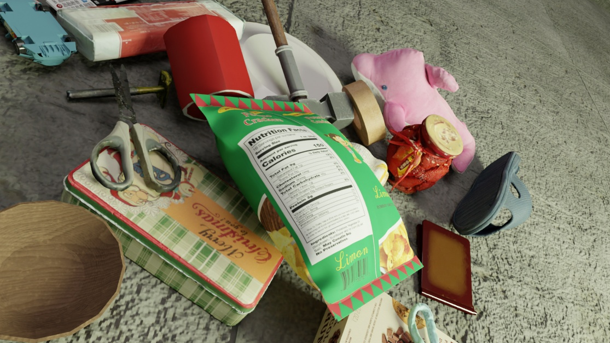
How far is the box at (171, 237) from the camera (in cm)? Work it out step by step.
Endpoints: (82, 162), (262, 296)
True size ≈ 22.0 cm
Size in the image = √((262 - 82)² + (296 - 162)²) = 224 px
Focal length ≈ 500 px
Depth = focal length · true size / size in the image = 500 · 22.0 / 224 = 49.1 cm
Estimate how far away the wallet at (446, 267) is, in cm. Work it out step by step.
Endpoints: (423, 220), (475, 314)
True size ≈ 14.7 cm
Size in the image = √((475 - 423)² + (314 - 220)²) = 107 px
Depth = focal length · true size / size in the image = 500 · 14.7 / 107 = 68.7 cm
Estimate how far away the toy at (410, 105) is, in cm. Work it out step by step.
Endpoints: (353, 57), (475, 150)
True size ≈ 25.2 cm
Size in the image = √((475 - 353)² + (150 - 57)²) = 153 px
Depth = focal length · true size / size in the image = 500 · 25.2 / 153 = 82.4 cm
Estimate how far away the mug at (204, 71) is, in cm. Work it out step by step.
Endpoints: (177, 23), (205, 120)
True size ≈ 12.3 cm
Size in the image = √((205 - 177)² + (120 - 23)²) = 101 px
Depth = focal length · true size / size in the image = 500 · 12.3 / 101 = 60.9 cm
